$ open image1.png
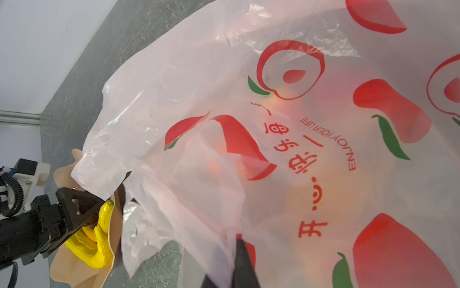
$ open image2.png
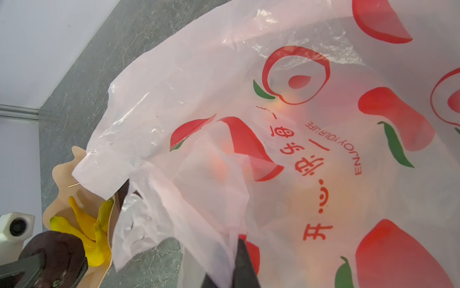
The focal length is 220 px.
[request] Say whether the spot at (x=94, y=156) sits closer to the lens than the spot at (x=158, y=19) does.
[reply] yes
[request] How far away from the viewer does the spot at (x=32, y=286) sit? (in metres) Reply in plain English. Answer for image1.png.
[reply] The camera is separated from the spot at (x=32, y=286) by 0.623 m.
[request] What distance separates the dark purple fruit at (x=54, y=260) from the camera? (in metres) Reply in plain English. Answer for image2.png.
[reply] The range from the camera to the dark purple fruit at (x=54, y=260) is 0.244 m.
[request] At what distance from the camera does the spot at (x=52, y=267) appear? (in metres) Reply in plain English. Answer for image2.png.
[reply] The estimated depth of the spot at (x=52, y=267) from the camera is 0.241 m.
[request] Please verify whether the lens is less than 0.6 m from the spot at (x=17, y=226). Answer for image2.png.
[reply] yes
